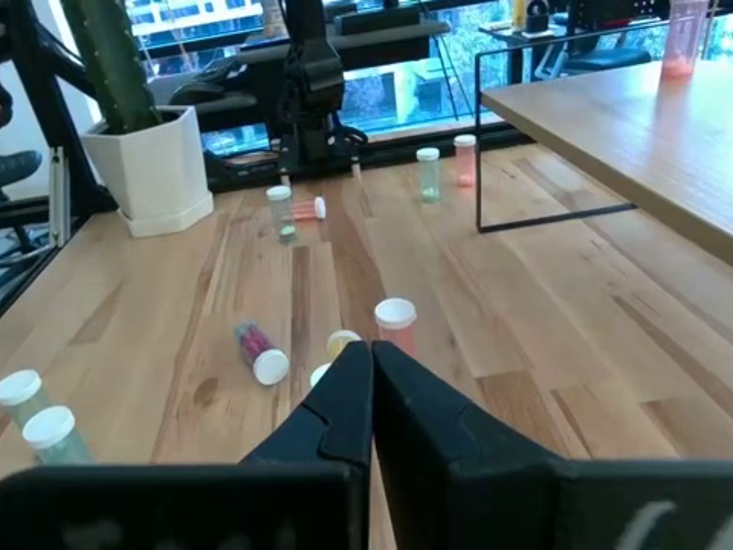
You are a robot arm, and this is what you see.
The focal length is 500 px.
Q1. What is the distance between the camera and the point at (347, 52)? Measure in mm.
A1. 1037 mm

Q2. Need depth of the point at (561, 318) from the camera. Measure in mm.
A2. 404 mm

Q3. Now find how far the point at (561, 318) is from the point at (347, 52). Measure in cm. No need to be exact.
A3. 83 cm

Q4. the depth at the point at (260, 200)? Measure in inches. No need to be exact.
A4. 27 in

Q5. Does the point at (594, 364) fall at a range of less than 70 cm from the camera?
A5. yep

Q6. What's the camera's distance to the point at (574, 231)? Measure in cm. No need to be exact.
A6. 52 cm

